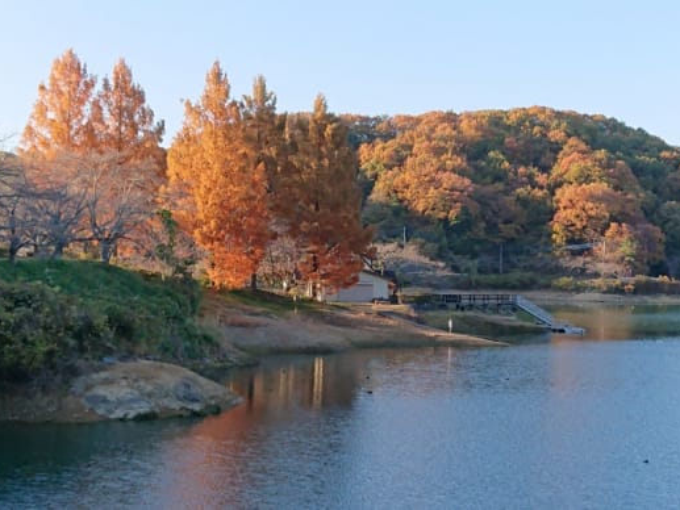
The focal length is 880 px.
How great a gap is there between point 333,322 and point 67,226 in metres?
15.9

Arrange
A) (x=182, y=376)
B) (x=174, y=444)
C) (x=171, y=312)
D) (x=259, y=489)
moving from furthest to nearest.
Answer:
1. (x=171, y=312)
2. (x=182, y=376)
3. (x=174, y=444)
4. (x=259, y=489)

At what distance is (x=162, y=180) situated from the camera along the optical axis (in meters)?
49.1

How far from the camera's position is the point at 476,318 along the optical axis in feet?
189

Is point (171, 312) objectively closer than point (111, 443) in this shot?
No

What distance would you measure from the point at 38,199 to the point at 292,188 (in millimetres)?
18949

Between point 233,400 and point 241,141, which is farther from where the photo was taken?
point 241,141

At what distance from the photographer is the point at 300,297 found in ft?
176

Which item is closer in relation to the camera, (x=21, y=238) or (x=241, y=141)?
(x=21, y=238)

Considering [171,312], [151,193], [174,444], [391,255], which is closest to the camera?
[174,444]

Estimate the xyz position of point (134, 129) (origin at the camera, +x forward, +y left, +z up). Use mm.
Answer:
(52229, 11992, 7354)

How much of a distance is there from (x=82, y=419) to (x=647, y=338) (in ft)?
134

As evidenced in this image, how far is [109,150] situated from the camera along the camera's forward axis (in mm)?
47421

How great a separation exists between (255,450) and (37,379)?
766 centimetres

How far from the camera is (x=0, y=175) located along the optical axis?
107ft

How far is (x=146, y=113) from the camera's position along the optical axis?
52.8m

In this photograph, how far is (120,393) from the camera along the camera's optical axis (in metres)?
26.5

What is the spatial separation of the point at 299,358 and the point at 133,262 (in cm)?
998

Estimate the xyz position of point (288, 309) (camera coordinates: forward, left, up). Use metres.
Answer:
(48.23, 2.79, -2.98)

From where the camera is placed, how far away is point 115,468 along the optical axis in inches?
821

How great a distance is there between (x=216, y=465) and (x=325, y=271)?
31.0 meters

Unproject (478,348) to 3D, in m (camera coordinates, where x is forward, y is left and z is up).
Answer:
(46.63, -7.36, -5.01)

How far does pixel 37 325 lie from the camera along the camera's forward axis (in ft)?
84.6
